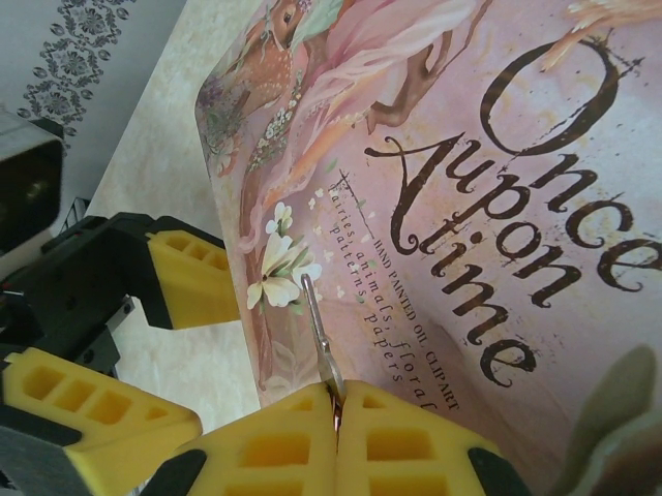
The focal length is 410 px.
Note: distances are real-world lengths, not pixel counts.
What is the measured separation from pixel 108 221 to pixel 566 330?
0.664 feet

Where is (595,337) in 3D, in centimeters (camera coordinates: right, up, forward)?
(4.7, -1.5, 7.1)

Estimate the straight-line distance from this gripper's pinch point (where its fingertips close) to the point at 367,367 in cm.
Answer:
1.3

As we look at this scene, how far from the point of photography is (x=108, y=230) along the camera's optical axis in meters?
0.196

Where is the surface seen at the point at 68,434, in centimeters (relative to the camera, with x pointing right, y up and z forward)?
(-7.9, -5.5, 12.1)

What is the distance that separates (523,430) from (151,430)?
0.111 metres

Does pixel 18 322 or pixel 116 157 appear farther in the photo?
pixel 116 157

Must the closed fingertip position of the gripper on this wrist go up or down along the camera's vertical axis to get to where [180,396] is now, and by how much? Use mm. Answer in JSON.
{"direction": "down", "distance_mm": 74}

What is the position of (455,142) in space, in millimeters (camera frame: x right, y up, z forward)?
(30, 27, 98)

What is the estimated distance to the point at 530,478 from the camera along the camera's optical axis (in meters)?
0.073

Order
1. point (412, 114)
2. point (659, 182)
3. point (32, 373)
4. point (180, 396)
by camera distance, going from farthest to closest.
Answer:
point (180, 396)
point (32, 373)
point (412, 114)
point (659, 182)

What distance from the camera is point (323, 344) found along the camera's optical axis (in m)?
0.108

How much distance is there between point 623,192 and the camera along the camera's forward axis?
0.240ft

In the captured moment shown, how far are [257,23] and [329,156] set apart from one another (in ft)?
0.293

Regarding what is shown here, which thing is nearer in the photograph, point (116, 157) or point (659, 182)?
point (659, 182)

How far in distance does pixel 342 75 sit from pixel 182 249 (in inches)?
4.82

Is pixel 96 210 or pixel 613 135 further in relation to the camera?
pixel 96 210

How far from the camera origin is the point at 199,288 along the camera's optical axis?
0.202 metres

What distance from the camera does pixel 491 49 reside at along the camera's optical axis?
0.097 metres

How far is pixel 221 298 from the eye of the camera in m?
0.202

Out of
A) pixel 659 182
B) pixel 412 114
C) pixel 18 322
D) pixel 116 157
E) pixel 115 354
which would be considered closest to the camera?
pixel 659 182

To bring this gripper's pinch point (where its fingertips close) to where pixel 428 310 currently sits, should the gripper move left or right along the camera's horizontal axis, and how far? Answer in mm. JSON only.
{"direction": "right", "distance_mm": 22}

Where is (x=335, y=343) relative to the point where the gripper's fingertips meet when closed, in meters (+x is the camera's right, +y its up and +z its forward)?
(0.001, 0.011, 0.016)

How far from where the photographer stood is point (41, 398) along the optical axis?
0.433 ft

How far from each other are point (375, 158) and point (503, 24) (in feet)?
0.145

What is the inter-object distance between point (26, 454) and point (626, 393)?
15.7cm

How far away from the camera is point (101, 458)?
0.400ft
